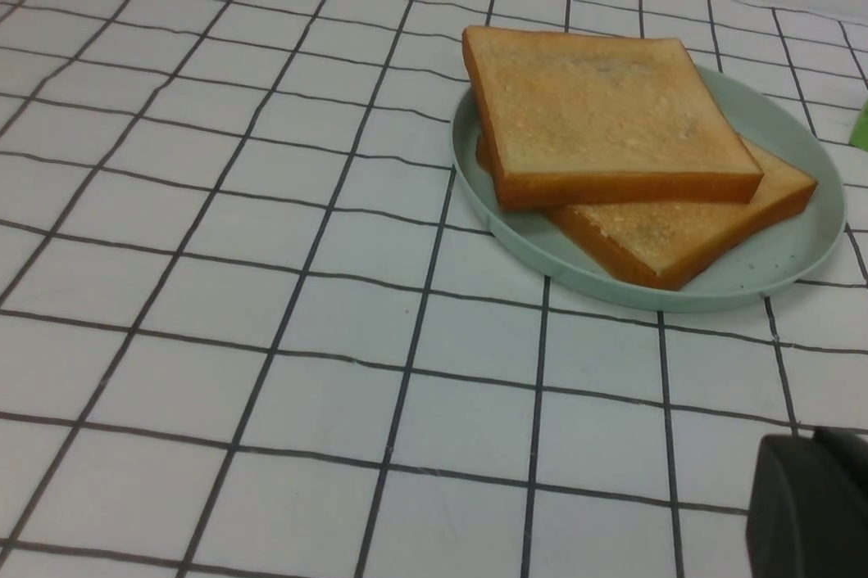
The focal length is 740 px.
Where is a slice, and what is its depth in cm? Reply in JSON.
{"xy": [606, 125], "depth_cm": 32.8}
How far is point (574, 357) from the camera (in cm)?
28.2
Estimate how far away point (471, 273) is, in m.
0.304
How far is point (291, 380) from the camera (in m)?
0.256
